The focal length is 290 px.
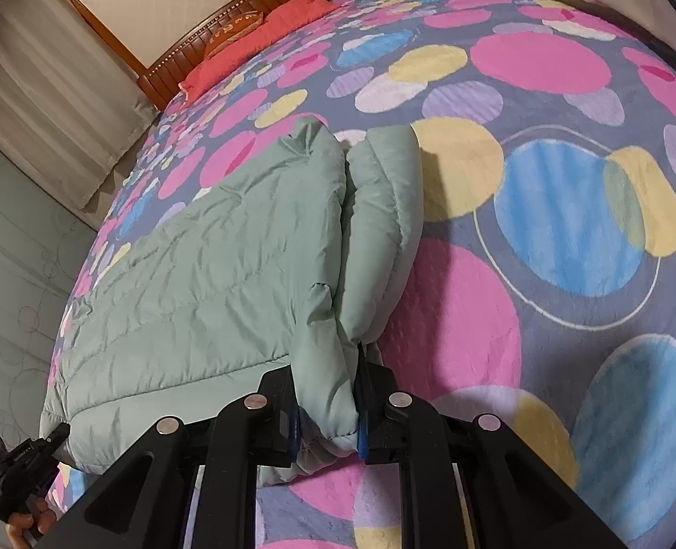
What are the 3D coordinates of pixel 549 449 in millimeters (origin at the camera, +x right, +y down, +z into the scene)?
(93, 76, 84)

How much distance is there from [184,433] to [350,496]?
0.088 meters

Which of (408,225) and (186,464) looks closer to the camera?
(186,464)

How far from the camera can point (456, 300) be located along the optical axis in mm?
140

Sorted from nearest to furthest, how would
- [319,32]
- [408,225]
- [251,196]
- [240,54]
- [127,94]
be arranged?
[408,225], [251,196], [319,32], [240,54], [127,94]

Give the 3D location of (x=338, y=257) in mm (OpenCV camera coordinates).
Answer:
(0, -7, 126)

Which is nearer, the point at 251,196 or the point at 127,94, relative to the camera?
the point at 251,196

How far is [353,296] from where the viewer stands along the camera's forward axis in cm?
11.5

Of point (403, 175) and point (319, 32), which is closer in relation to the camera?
point (403, 175)

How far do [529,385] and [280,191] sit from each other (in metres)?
0.205

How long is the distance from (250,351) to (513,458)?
0.422 feet

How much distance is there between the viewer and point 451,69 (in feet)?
0.771

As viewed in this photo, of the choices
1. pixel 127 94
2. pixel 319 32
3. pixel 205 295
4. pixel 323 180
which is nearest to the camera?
pixel 323 180

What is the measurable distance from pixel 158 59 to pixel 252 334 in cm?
206.5

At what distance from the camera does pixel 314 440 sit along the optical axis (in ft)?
0.294

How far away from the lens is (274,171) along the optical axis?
0.761 ft

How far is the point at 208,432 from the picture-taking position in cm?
6.9

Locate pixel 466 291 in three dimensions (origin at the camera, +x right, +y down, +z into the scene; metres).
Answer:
(0.067, 0.009, 0.140)

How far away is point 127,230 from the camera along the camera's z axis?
1.600ft

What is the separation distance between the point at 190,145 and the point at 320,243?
619mm

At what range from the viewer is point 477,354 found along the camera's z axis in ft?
0.403

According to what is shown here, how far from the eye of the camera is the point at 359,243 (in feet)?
0.415
